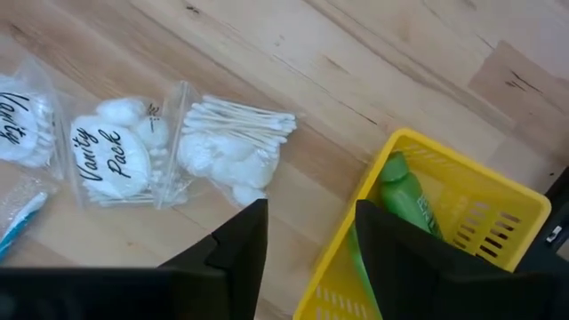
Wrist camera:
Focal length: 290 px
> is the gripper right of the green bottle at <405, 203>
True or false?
false
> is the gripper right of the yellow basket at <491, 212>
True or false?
false
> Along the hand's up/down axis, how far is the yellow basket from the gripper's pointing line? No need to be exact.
down by 6 centimeters
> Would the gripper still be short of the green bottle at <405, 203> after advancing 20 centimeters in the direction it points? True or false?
false
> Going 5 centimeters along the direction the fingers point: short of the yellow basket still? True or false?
true
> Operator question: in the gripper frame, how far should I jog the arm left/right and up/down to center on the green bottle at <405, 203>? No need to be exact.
right by 8 centimeters, down by 4 centimeters
